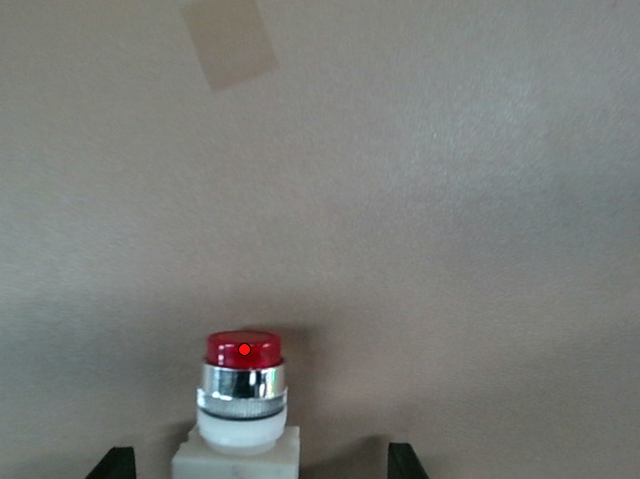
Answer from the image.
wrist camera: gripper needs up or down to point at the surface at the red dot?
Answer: Up.
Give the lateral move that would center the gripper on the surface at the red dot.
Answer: 0.004 meters to the left.
